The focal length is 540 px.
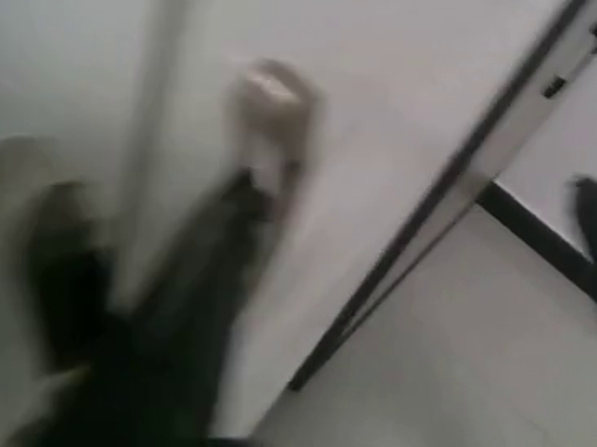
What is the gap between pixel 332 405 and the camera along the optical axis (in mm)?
803

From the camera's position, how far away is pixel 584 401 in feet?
3.03

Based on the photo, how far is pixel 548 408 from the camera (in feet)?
2.98

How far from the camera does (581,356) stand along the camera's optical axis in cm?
96.8

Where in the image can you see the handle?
(271, 103)

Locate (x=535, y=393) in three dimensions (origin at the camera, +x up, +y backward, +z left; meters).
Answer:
(-0.307, -0.916, -0.423)

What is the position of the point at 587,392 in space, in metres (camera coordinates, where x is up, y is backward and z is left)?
(-0.318, -0.940, -0.539)

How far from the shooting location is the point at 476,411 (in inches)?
34.14

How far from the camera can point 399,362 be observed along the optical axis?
87.6 centimetres

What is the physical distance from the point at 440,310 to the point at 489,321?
0.11 m

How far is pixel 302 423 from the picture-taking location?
777 mm

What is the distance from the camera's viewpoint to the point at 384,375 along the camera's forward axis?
85.5 centimetres
